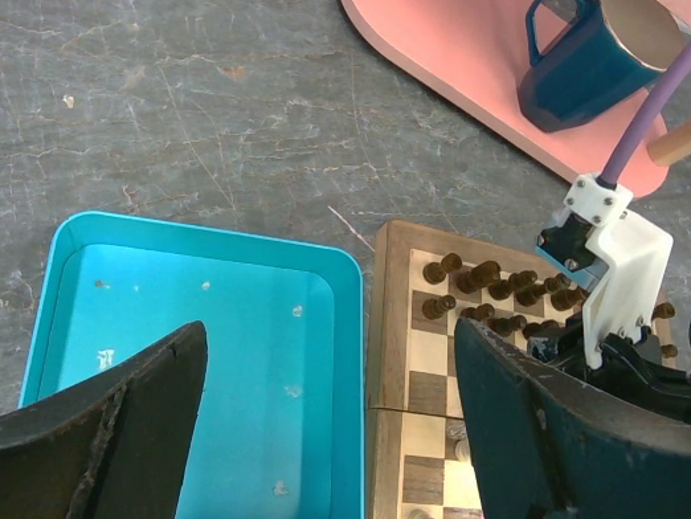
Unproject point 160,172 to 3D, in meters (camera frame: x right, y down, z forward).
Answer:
(-0.132, -0.062, 0.368)

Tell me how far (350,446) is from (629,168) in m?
0.403

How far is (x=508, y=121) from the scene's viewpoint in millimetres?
477

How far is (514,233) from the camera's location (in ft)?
1.556

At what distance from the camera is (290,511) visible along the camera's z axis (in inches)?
12.83

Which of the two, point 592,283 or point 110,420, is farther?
point 592,283

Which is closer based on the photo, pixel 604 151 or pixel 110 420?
pixel 110 420

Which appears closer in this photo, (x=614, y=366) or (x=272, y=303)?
(x=614, y=366)

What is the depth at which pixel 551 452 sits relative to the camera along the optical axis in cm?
8.3

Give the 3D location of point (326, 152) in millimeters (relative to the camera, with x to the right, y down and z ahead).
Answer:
(-16, -87, 426)

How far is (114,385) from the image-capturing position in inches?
3.76

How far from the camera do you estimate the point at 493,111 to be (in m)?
0.473

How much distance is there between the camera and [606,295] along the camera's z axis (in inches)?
9.08

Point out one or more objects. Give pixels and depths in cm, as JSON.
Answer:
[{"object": "turquoise tray", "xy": [224, 387], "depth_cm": 33.5}]

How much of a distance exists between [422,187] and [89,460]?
1.310ft

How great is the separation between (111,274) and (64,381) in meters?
0.071

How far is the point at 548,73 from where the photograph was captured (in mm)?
445

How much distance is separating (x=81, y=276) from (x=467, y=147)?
0.344 m
